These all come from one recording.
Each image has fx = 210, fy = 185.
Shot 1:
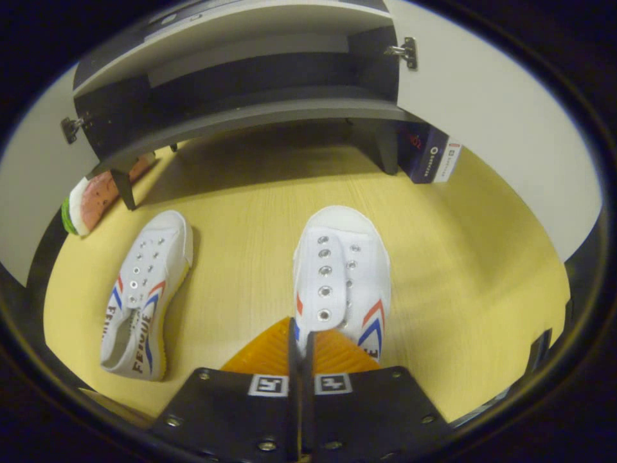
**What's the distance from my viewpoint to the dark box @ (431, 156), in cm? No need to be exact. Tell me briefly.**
Approximately 25 centimetres.

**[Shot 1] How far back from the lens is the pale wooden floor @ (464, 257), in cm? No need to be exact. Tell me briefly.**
Somewhere near 20 centimetres.

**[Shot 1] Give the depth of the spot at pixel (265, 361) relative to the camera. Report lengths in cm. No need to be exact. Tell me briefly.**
It's about 8 centimetres away.

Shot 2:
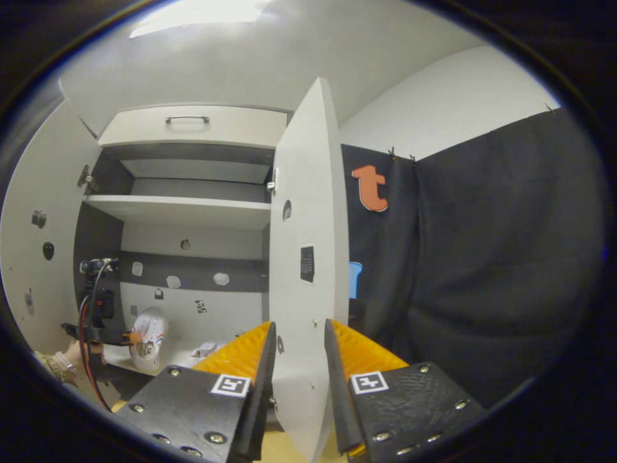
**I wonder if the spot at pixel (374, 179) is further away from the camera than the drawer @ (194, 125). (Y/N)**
Y

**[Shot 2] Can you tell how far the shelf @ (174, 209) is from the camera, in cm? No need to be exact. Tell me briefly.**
The depth is 44 centimetres.

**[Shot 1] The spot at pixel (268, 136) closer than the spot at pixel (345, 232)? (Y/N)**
N

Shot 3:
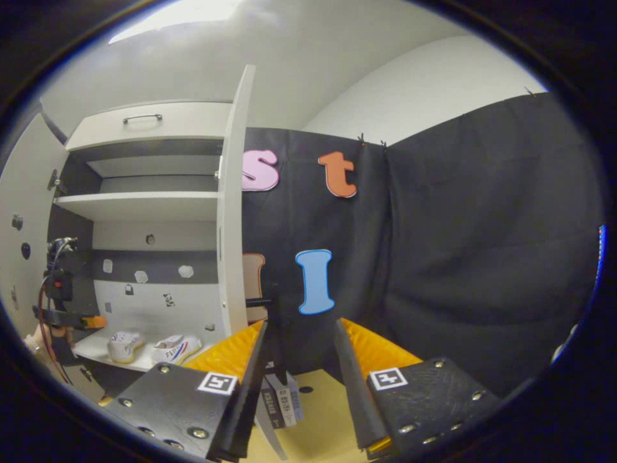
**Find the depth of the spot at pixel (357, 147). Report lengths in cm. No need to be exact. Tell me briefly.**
It's roughly 105 centimetres from the lens.

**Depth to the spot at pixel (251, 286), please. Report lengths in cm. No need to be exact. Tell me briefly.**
I'd estimate 73 centimetres.

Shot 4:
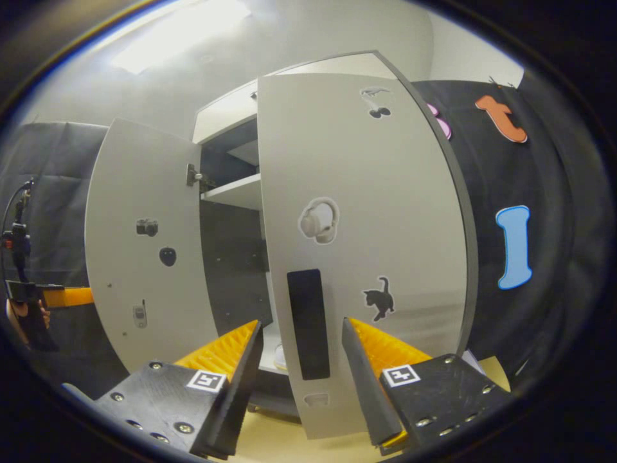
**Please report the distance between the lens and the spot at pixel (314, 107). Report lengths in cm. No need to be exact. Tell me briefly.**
30 centimetres or so.

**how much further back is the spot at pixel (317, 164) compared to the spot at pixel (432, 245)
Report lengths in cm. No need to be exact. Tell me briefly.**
by 4 centimetres

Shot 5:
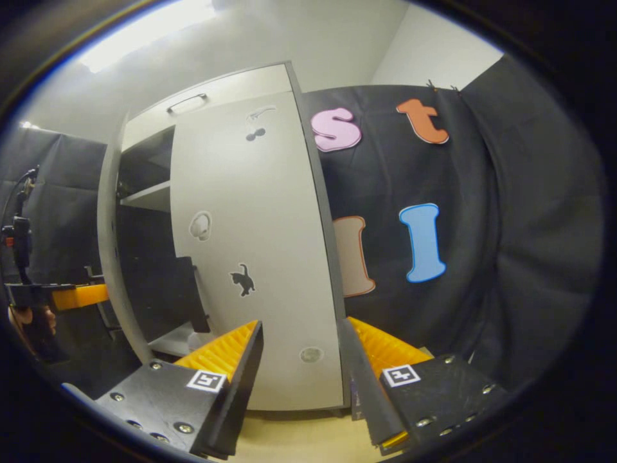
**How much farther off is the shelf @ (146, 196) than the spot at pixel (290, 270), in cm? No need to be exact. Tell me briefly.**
Close to 10 centimetres.

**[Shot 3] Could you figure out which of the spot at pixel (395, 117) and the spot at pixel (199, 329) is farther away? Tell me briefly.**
The spot at pixel (395, 117) is farther.

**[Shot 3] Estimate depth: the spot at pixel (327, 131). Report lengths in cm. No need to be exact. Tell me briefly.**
Its depth is about 190 centimetres.

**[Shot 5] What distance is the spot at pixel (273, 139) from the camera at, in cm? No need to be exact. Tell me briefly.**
Approximately 34 centimetres.

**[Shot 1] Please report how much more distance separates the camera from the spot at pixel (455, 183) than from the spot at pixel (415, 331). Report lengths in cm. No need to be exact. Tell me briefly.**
Roughly 14 centimetres farther from the camera.

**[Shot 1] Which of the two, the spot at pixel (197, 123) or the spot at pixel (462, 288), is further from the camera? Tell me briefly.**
The more distant is the spot at pixel (197, 123).

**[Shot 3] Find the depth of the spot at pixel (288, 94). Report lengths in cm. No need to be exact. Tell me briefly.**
Roughly 176 centimetres from the viewpoint.

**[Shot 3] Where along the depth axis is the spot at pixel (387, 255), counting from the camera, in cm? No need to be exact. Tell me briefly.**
I'd say 93 centimetres.

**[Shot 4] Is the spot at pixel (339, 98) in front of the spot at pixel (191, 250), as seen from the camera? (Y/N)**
Y

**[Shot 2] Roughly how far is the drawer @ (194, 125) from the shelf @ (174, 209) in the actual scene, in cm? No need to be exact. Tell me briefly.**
I get 26 centimetres.

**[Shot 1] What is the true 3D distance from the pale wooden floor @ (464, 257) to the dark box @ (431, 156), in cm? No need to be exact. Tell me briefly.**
I'd say 17 centimetres.

